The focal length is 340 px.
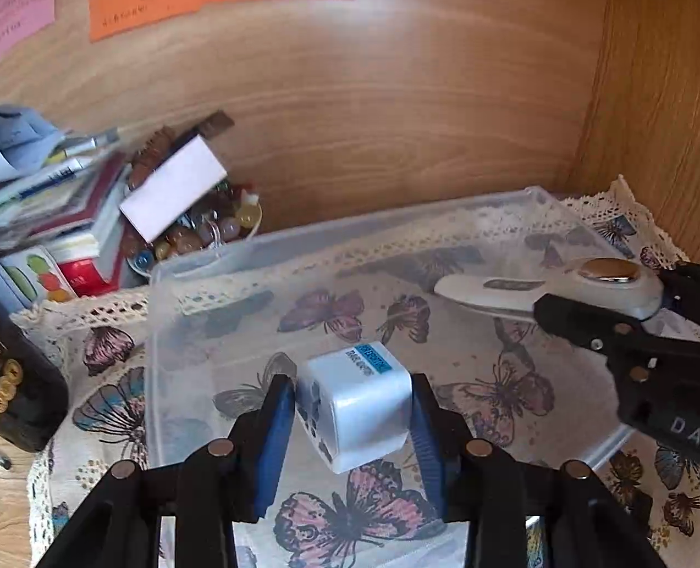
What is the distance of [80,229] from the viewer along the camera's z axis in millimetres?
150

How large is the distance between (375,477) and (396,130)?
0.279 metres

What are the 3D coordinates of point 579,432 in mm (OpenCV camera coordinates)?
(137, 87, 153)

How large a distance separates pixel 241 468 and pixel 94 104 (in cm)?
27.9

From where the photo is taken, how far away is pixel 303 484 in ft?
0.462

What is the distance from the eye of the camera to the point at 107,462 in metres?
0.132

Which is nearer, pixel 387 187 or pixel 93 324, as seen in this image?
pixel 93 324

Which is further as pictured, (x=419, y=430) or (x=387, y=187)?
(x=387, y=187)

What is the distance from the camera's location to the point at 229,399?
0.174 m

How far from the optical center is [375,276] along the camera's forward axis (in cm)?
24.7

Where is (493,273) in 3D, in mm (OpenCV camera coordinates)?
(115, -9, 254)

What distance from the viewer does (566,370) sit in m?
0.187

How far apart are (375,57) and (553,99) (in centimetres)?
22.7

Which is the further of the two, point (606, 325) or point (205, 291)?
point (205, 291)

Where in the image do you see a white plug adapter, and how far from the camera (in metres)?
(356,405), 0.092 metres

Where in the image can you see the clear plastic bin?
(197, 268)

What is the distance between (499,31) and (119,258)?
38.0 centimetres

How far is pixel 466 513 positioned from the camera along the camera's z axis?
0.060m

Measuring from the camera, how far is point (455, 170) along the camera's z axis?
336 mm
